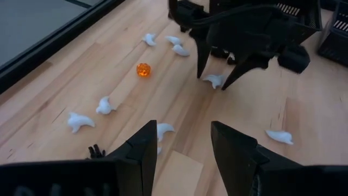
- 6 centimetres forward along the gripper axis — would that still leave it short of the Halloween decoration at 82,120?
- yep
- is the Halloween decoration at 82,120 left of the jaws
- yep
